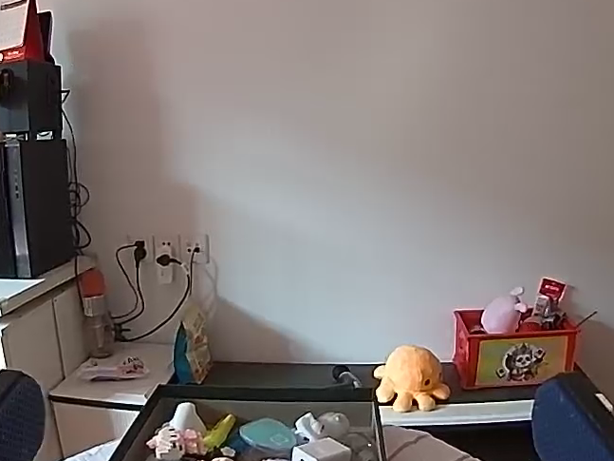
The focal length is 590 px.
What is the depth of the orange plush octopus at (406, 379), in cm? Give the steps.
Actual span ≈ 16.8 cm
Opposite edges: (376, 384), (443, 375)
Span in the image = √((443 - 376)² + (384 - 375)²) = 68 px
Distance = focal length · actual span / span in the image = 590 · 16.8 / 68 = 145.8 cm
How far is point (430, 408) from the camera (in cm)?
133.5
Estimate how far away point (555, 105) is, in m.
1.532
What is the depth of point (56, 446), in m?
1.392
